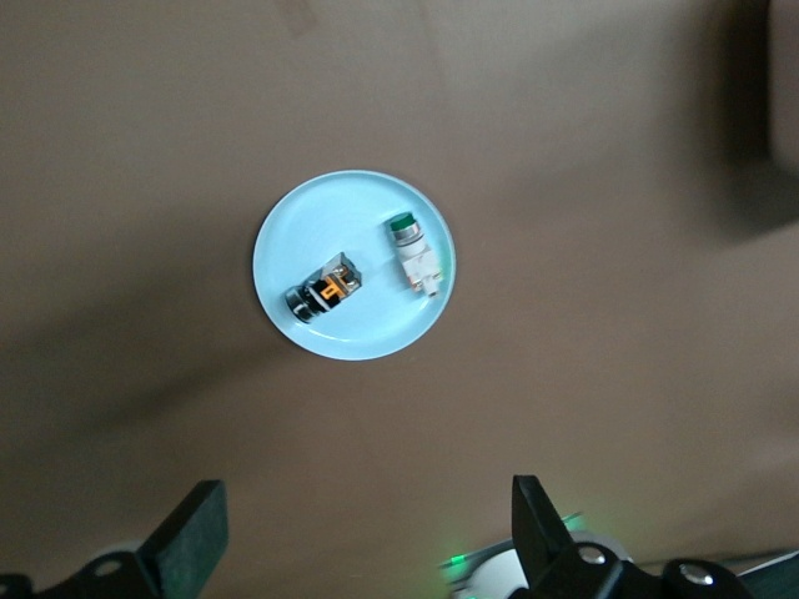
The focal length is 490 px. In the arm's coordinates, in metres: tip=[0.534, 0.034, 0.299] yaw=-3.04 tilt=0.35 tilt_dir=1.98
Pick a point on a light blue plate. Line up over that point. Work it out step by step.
Light blue plate: pixel (337, 212)
Spot straight below the gripper: (353, 234)
Gap right in the image ≈ -0.013 m
Gap up in the image ≈ 0.021 m
Image right, in the arm's axes = (cos(yaw), sin(yaw)) = (cos(-3.04), sin(-3.04)) = (-0.995, -0.101)
Image up, in the arm's axes = (-sin(yaw), cos(yaw)) = (0.101, -0.995)
Move = gap right × image right + gap up × image up = -0.013 × (-0.995, -0.101) + 0.021 × (0.101, -0.995) = (0.015, -0.020) m
Goal = tip + move = (0.534, 0.034) + (0.015, -0.020) = (0.549, 0.014) m
Length of the move = √(0.015² + (-0.020)²) = 0.025 m
Lined up already (within 0.02 m)? 0.025 ≥ 0.02, so no
